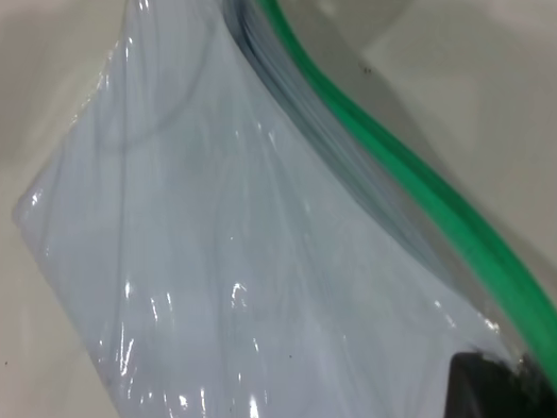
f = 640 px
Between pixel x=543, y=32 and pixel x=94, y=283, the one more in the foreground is pixel x=543, y=32.
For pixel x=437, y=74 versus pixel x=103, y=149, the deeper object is pixel x=103, y=149.
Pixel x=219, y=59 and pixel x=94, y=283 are 12.3 centimetres apart.
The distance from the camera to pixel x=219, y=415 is 25.6 centimetres.
